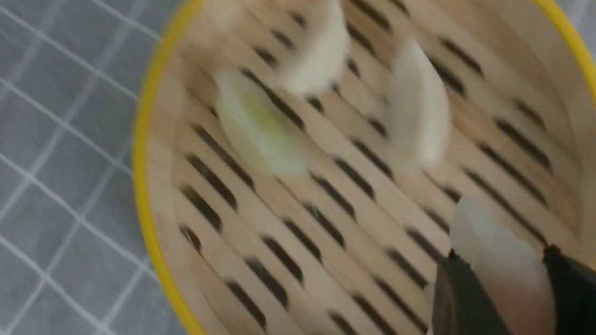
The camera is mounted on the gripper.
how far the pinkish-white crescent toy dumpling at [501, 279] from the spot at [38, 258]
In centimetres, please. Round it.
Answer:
30 centimetres
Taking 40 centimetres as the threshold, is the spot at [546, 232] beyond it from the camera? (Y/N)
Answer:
N
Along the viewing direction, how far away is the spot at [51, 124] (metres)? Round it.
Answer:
0.34 metres
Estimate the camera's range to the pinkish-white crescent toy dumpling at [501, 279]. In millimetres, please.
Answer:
101 millimetres
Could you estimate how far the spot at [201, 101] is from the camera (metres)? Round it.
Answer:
0.28 metres
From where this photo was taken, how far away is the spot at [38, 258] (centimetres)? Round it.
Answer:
31 centimetres
